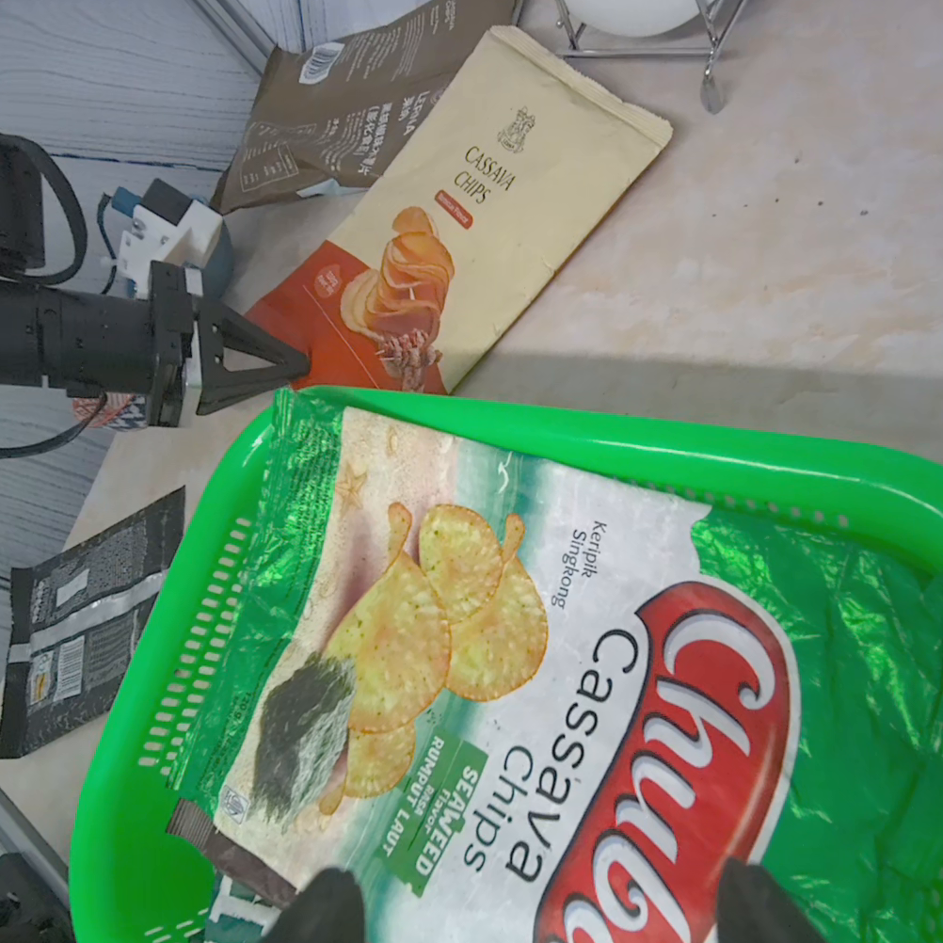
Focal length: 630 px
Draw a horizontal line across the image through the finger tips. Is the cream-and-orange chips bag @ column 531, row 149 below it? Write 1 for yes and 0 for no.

0

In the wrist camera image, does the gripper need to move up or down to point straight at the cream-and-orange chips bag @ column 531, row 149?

up

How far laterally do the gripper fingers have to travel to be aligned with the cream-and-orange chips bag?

0.011 m left

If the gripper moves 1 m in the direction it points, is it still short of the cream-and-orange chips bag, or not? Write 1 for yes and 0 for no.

0

